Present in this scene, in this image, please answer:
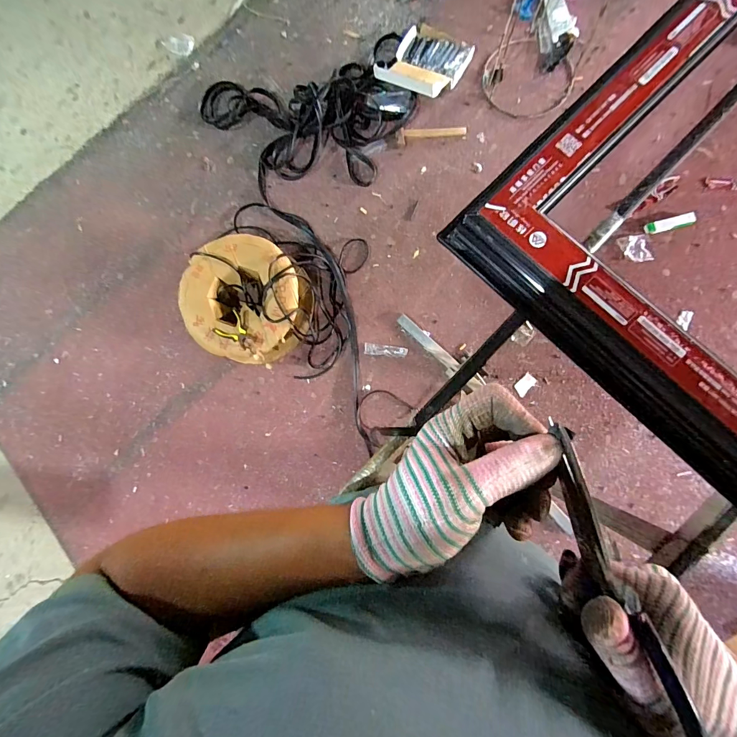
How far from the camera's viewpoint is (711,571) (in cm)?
131.2

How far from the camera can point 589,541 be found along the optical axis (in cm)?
21.9

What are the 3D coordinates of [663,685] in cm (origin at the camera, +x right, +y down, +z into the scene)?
(15.2, 16.3, 19.0)

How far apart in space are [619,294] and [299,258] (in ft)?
4.364

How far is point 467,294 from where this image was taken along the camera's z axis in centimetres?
151.3

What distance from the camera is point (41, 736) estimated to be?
0.534 ft

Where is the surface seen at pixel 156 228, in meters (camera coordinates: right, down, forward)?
(-0.973, -0.642, 1.700)

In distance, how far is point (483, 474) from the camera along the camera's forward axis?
20.2cm

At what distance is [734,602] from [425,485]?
1776 millimetres

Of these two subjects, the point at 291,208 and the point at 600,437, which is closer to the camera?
the point at 600,437

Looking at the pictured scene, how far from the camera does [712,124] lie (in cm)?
58.9

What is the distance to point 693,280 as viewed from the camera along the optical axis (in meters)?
1.445

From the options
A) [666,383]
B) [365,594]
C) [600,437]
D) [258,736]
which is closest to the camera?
[258,736]

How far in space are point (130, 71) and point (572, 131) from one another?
230.5 centimetres

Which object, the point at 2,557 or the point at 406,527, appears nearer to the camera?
the point at 406,527

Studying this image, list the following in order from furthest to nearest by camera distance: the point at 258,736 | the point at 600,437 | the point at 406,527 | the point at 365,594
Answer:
1. the point at 600,437
2. the point at 365,594
3. the point at 406,527
4. the point at 258,736

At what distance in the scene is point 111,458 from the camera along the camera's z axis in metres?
1.617

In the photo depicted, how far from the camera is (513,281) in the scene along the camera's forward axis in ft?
1.782

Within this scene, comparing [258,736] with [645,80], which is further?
[645,80]

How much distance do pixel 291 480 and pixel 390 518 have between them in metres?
1.399

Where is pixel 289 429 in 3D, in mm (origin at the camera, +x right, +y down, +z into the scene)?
(-324, 248, 1512)

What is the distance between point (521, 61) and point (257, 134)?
1.220 m

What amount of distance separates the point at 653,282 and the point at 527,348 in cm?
55.7
